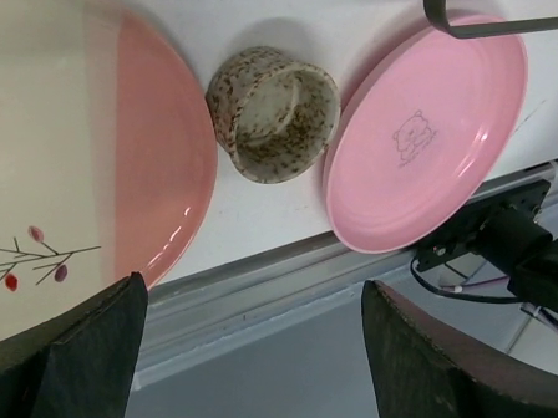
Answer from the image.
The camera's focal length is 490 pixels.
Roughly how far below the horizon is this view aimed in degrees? 41 degrees.
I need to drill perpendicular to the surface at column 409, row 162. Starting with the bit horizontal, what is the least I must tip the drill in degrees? 89 degrees.
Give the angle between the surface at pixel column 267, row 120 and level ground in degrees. 1 degree.
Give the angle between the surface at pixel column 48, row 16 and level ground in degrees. 5 degrees.
